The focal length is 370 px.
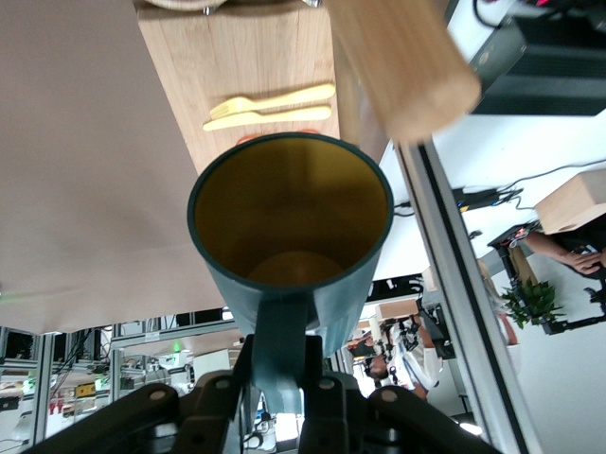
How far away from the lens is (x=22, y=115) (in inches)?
17.27

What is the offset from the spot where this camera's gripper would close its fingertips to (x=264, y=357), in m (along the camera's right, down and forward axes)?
(-0.003, -0.021, -0.044)

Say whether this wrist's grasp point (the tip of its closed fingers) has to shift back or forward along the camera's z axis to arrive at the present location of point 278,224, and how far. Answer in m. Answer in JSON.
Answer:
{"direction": "forward", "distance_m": 0.042}

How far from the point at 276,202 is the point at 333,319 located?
0.072m

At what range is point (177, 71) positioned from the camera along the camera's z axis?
0.401 meters

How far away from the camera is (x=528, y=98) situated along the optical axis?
19.60 inches

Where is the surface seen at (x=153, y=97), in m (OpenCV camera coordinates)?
(-0.188, -0.165, 0.451)

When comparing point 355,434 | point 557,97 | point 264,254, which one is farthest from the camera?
point 557,97

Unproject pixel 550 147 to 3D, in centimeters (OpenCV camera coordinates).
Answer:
(51.4, -17.7, 76.4)

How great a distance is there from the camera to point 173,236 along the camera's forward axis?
2.751 ft

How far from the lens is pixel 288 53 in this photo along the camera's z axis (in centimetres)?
40.5

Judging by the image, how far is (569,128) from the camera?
2.317ft

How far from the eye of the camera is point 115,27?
14.13 inches

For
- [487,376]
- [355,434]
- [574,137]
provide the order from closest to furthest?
[355,434] < [487,376] < [574,137]

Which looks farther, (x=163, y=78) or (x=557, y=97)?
(x=557, y=97)

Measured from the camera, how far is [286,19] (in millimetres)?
366

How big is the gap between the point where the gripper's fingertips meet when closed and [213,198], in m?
0.083

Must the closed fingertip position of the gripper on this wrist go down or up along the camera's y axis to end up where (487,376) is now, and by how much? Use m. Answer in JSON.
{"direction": "down", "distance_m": 0.083}

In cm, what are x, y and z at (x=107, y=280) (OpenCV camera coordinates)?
(-56.1, 13.9, 103.0)

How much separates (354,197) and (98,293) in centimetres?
117.7

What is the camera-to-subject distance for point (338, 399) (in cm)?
10.9

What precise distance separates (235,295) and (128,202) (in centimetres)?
61.1

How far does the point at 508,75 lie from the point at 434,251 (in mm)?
239

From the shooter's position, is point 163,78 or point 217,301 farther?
point 217,301

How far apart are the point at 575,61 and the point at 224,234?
1.646ft

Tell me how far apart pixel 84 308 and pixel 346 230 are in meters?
1.343

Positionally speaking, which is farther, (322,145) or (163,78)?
(163,78)
